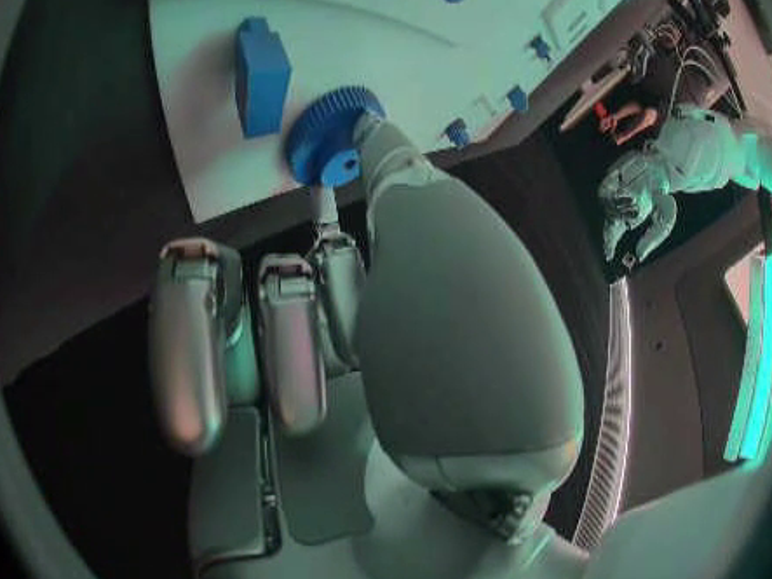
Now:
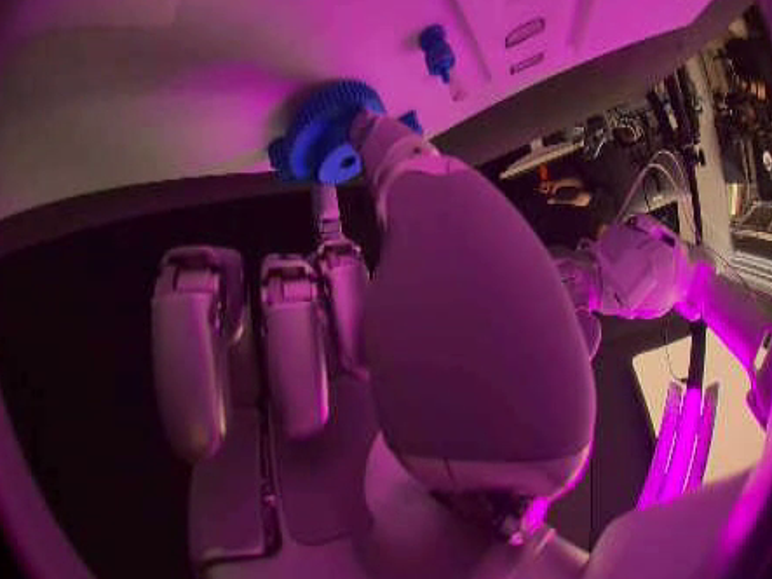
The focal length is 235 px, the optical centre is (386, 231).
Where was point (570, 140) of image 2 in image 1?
[617, 67]
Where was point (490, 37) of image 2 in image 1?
[561, 30]
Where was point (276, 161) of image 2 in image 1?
[456, 133]
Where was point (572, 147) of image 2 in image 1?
[621, 73]
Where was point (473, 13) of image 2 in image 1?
[556, 24]
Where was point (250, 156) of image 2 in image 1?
[435, 135]
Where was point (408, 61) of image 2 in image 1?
[523, 56]
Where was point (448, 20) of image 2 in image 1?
[543, 30]
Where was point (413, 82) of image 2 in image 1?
[523, 66]
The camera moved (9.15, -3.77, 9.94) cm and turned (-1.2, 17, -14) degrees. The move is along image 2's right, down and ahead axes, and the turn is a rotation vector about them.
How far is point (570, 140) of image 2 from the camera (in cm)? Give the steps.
In image 1: (617, 67)
Lens distortion: too large to triangulate
Depth ≈ 114.0 cm
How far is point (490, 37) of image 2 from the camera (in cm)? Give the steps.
In image 1: (561, 30)
Lens distortion: too large to triangulate
Depth ≈ 9.6 cm
